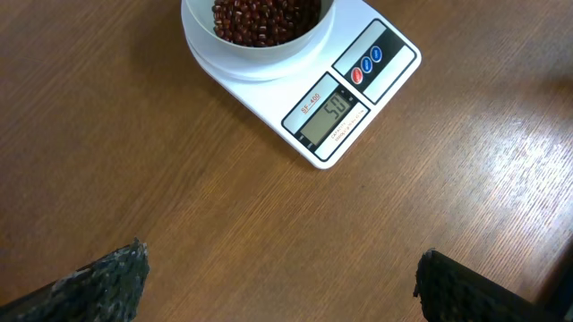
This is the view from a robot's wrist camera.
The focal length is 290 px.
**Question:** distance from camera to point (x=254, y=88)?
**Answer:** 27.3 cm

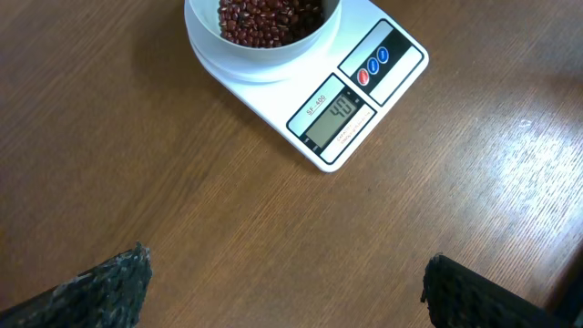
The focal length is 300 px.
**Question:** distance from camera to point (x=435, y=188)?
**Answer:** 27.9 cm

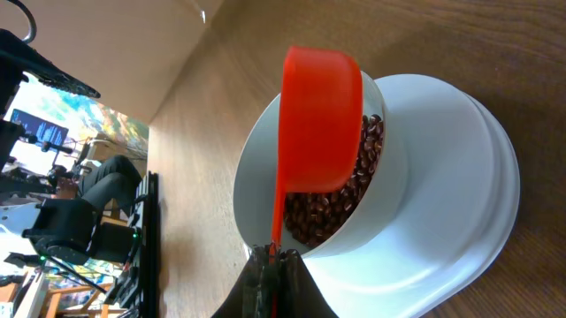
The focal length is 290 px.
**Question:** distance from camera to point (x=348, y=162)?
**Answer:** 10.2 cm

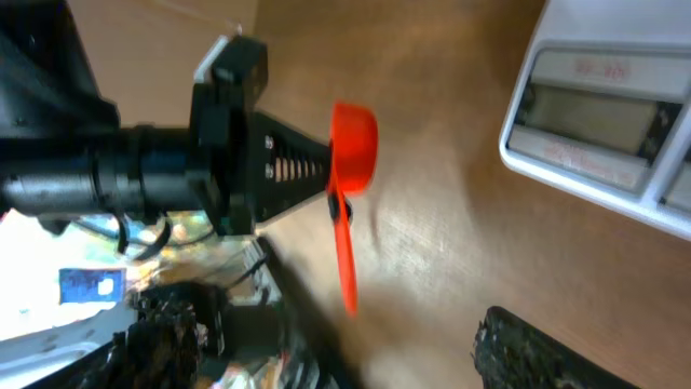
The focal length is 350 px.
**Question:** distance from camera to point (x=121, y=189)?
**Answer:** 19.8 cm

